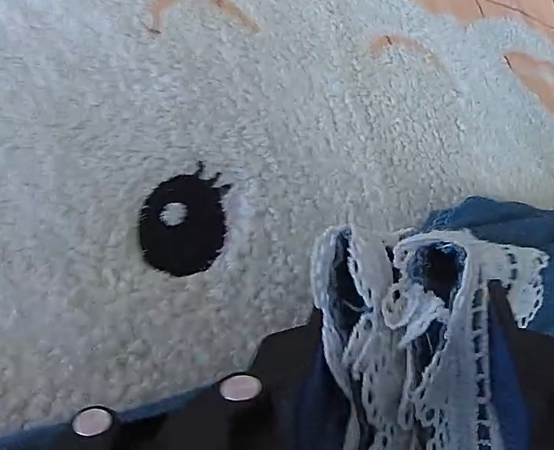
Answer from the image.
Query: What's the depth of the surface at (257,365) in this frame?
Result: Approximately 92mm.
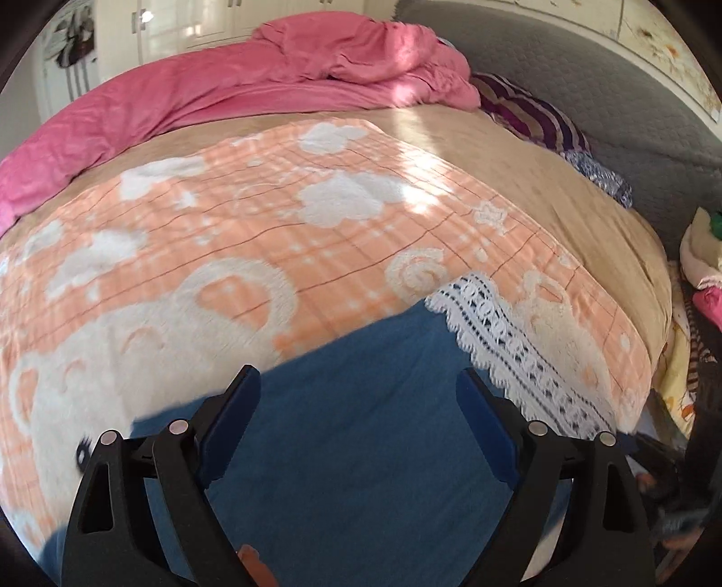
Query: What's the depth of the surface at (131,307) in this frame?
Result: Approximately 191mm.
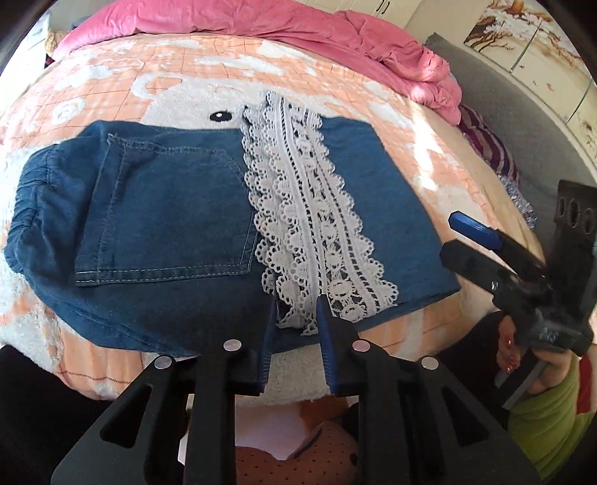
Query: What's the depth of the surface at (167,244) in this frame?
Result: Approximately 113mm.
